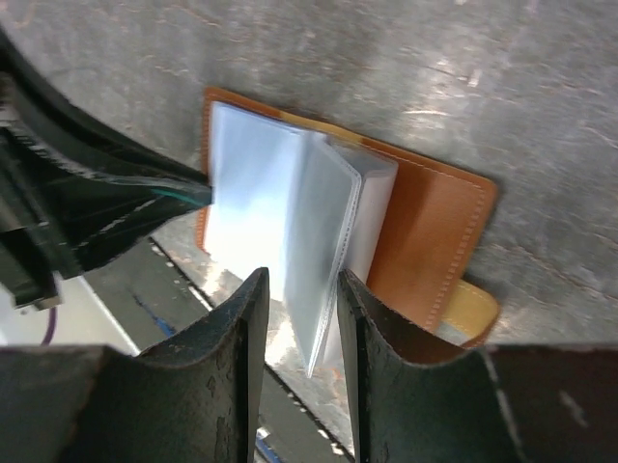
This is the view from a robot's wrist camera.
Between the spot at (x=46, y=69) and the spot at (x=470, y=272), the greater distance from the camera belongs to the spot at (x=46, y=69).
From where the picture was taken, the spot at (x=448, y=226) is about 15 centimetres away.
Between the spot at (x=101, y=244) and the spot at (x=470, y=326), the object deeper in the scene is the spot at (x=101, y=244).
